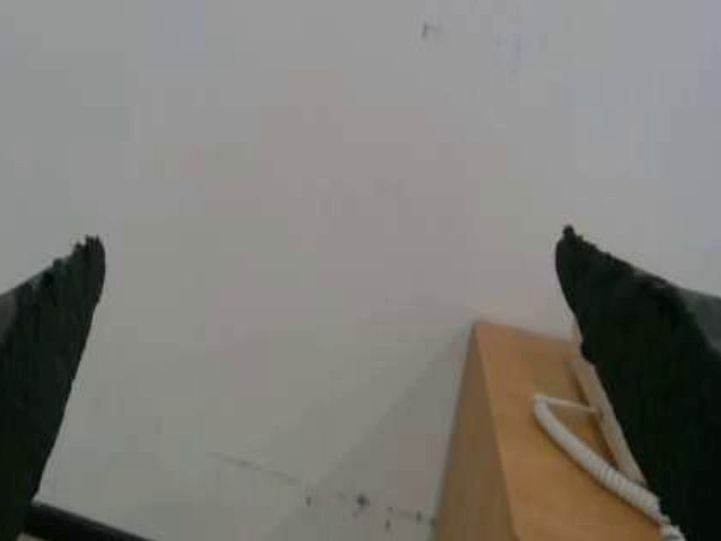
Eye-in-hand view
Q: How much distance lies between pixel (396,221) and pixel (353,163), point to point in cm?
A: 7.6 cm
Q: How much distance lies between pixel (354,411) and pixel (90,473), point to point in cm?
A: 45.2 cm
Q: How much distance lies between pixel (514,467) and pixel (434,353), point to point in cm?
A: 26.9 cm
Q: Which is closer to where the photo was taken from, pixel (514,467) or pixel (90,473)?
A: pixel (514,467)
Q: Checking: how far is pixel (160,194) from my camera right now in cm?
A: 72.5 cm
